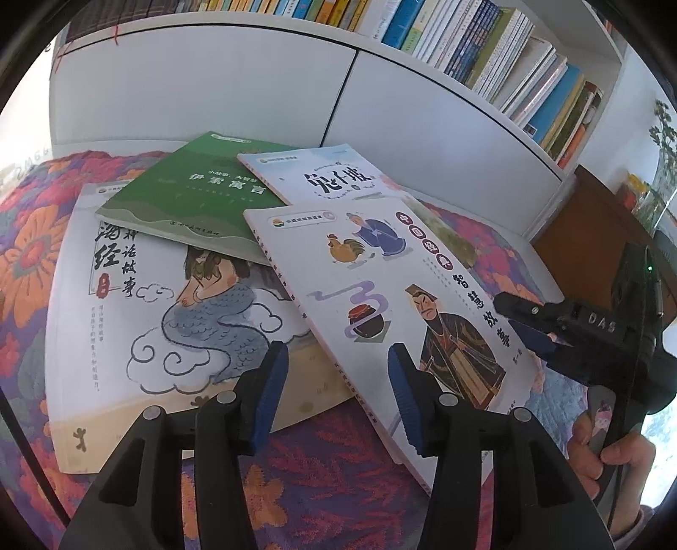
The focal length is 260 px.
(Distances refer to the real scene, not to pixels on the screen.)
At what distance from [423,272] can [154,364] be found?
0.611 ft

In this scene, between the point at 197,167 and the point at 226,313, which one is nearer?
the point at 226,313

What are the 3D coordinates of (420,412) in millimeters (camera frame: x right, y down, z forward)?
(27, 42, 73)

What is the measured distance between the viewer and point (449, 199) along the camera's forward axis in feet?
1.35

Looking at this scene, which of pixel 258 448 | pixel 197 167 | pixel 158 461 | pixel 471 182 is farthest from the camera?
pixel 471 182

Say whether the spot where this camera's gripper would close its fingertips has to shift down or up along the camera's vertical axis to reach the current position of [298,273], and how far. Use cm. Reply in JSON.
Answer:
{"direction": "up", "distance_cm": 4.0}

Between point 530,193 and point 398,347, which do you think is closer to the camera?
point 398,347

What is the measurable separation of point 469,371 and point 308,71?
35.3 centimetres

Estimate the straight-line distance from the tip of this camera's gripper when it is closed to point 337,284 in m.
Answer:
0.04

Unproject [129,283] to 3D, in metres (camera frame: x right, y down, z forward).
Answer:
(-0.120, 0.001, 0.116)

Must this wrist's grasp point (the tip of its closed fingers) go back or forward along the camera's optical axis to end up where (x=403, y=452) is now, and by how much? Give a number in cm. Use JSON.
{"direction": "back", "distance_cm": 2.5}

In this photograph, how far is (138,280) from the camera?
0.395 ft

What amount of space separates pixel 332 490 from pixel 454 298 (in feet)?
0.52

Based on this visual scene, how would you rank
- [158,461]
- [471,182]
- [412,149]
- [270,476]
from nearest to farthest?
[158,461] → [270,476] → [412,149] → [471,182]

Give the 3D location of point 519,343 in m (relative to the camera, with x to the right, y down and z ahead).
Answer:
(0.166, 0.056, 0.189)

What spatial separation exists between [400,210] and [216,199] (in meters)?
0.17

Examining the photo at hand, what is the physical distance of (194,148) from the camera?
0.23m

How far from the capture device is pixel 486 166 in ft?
1.18

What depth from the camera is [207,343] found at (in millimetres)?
115

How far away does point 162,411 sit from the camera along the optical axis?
0.06 meters

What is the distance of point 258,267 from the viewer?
15.8 centimetres

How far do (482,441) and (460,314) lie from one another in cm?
12.9

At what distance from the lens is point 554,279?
417mm

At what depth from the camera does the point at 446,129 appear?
0.31m

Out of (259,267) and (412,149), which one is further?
(412,149)

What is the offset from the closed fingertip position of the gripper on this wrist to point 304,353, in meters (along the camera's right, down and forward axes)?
(-0.016, 0.002, -0.001)

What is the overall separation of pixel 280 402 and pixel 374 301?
8.1cm
